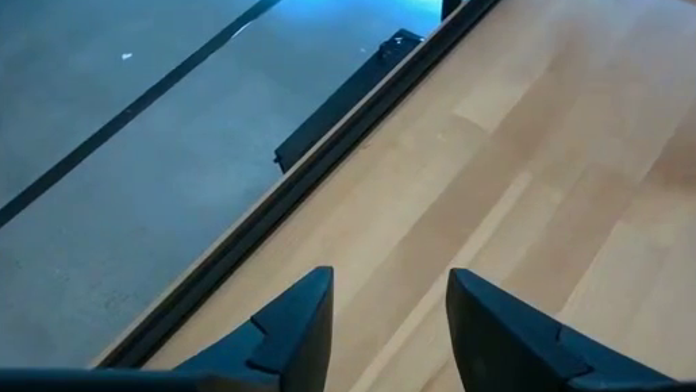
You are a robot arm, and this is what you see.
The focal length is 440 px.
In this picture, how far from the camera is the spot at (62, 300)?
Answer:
133 centimeters
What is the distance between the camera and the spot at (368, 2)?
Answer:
194 centimeters
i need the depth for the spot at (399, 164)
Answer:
44 centimeters
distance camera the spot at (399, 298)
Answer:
37 centimeters
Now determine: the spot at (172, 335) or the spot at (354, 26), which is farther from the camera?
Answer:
The spot at (354, 26)
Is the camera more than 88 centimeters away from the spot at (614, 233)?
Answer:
Nope
